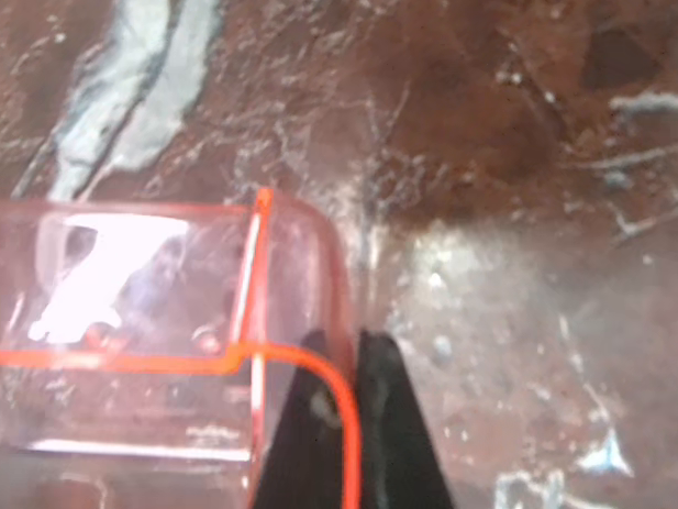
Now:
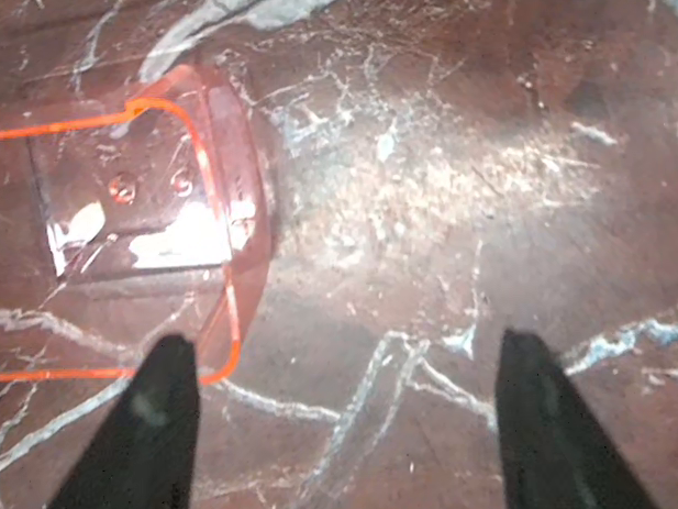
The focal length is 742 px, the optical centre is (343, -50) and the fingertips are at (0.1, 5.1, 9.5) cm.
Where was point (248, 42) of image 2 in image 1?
[133, 191]
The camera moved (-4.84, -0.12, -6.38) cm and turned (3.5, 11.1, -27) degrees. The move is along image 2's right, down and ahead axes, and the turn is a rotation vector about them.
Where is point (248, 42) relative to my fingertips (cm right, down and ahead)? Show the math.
Same point in image 1: (133, 191)
Lens distortion: small
Corrected for the turn = (133, 191) rotated by (-3.5, -11.1, 27) degrees = (-145, 93)
Shift in x = -145 - 248 = -393 px
Pixels from centre = -145 - 343 = -488 px
Depth = (focal length * move right - pixels from centre * move ahead) / shift = (742 * (-4.84) - (-488) * (-6.38)) / (-393) = (-3591.28 - 3113.44) / (-393) = -6704.72 / (-393) = 17.1 cm
Right of the camera = (x - centre x) * depth / focal length = (248 - 343) * 17.1 / 742 = -2.2 cm
Down from the camera = (y - centre y) * depth / focal length = (42 - (-50)) * 17.1 / 742 = 2.1 cm
From the fingertips = (right, down, depth) - fingertips = (-2.2, 2.1, 17.1) - (0.1, 5.1, 9.5) = (-2.3, -3.0, 7.6) cm
If I closed now, would that point be between the fingertips? no
